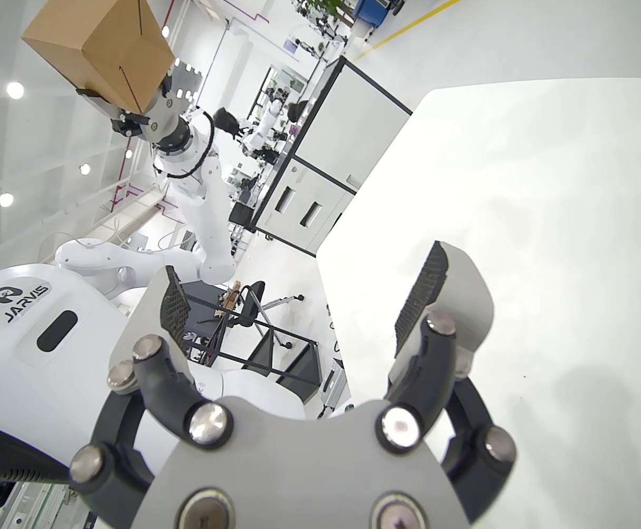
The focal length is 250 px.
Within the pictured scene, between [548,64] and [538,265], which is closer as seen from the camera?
[538,265]

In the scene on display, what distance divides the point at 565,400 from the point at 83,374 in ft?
1.766

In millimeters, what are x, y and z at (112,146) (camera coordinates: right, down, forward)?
(-4867, -2737, 5384)

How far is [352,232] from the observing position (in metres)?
0.718

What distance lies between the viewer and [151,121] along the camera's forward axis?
30.5 cm

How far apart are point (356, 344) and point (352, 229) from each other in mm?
336

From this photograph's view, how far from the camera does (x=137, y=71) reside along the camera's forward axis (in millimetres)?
218

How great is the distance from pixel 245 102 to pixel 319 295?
607.6cm

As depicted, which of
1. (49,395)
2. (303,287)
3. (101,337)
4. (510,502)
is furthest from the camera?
(303,287)

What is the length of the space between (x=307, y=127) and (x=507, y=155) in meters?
0.690

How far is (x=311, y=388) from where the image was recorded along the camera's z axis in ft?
5.704

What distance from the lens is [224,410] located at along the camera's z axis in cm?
5.8

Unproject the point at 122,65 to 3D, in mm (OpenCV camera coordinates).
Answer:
(-180, -180, 202)

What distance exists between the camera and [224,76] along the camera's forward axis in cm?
571.8

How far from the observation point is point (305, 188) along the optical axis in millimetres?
1036

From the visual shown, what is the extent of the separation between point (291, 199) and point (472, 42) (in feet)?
5.226

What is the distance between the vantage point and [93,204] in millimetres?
5392

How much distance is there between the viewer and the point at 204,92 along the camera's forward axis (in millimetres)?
5831

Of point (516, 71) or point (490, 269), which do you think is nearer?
point (490, 269)

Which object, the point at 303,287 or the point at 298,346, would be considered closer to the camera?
the point at 298,346

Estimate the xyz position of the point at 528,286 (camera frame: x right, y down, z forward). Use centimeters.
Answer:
(23.9, 2.6, 29.3)

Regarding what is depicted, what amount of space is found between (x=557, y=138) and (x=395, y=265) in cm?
30.9

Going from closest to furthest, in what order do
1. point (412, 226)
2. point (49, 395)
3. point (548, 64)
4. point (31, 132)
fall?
point (49, 395), point (412, 226), point (548, 64), point (31, 132)
